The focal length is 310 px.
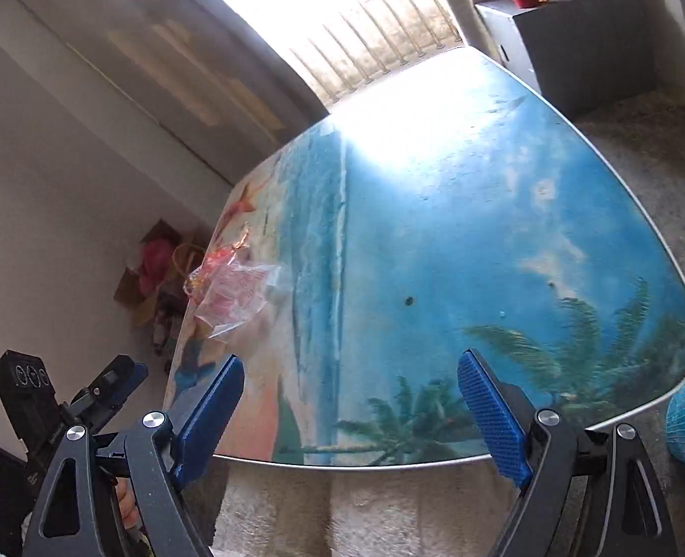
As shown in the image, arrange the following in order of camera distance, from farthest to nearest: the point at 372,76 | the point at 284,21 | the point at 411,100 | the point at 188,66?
the point at 372,76, the point at 284,21, the point at 188,66, the point at 411,100

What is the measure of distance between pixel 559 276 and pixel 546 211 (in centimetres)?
5.6

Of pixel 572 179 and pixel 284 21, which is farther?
pixel 284 21

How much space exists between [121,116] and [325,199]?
124.2 cm

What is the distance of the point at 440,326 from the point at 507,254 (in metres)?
0.07

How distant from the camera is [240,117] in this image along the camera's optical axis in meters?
1.11

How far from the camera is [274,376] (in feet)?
0.90

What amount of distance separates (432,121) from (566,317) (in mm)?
283

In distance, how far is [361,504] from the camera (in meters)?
0.17

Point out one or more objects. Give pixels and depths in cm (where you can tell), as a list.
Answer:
- table [452, 224]: 23.7 cm
- grey cabinet [573, 39]

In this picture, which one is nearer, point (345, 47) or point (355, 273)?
point (355, 273)

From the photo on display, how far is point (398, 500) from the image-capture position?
160mm

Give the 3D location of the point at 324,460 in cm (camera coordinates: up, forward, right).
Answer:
(-13.2, 19.8, -1.3)

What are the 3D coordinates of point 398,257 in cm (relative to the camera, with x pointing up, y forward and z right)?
(1.8, 25.6, 4.7)

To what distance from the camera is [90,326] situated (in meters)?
1.16

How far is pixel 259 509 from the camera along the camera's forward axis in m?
0.21

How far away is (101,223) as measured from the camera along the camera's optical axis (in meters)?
1.24

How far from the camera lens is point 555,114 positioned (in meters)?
0.22
